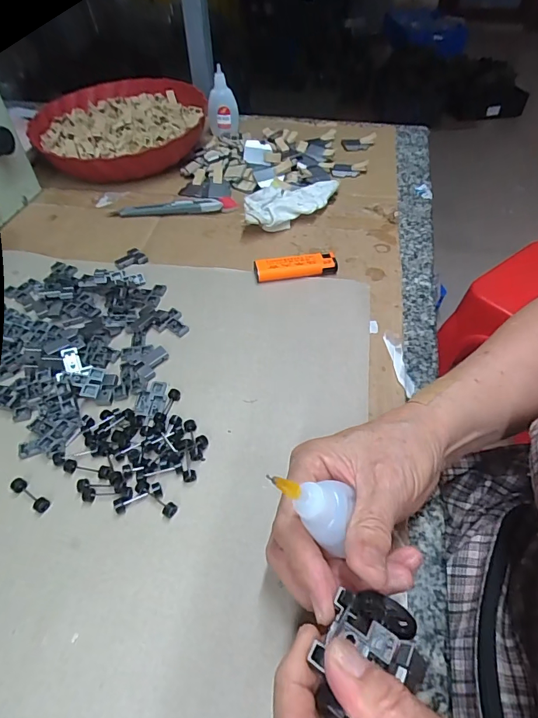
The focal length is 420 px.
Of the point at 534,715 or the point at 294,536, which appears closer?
the point at 294,536

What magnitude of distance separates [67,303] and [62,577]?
0.782 ft

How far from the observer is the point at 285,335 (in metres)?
0.372

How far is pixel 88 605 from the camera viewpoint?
9.41 inches

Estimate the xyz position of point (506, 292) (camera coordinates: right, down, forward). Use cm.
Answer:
(45.8, -12.8, 81.7)

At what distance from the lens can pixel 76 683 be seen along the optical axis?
21.7 centimetres

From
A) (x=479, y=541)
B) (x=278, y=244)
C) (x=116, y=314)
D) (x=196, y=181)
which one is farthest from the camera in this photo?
(x=196, y=181)

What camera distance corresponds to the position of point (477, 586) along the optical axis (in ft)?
0.941

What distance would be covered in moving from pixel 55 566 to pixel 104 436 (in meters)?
0.087

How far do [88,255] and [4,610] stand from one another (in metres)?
0.343

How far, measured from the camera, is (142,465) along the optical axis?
289mm

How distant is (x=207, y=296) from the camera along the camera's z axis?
0.404 metres

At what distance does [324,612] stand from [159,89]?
2.407 feet

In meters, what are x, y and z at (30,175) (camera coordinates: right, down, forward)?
(-0.302, -0.233, 0.537)

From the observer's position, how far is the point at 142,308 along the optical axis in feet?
1.289

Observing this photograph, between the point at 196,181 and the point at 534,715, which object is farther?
the point at 196,181

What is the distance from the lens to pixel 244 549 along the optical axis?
0.257 m

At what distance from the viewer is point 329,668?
164 millimetres

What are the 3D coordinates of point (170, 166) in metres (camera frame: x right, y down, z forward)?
(-0.132, -0.257, 0.564)

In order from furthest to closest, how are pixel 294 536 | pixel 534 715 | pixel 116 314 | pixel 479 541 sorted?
pixel 116 314, pixel 479 541, pixel 534 715, pixel 294 536

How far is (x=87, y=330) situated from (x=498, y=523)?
0.362m

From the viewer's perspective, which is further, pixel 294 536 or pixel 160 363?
pixel 160 363

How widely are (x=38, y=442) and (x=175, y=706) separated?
18.8 centimetres
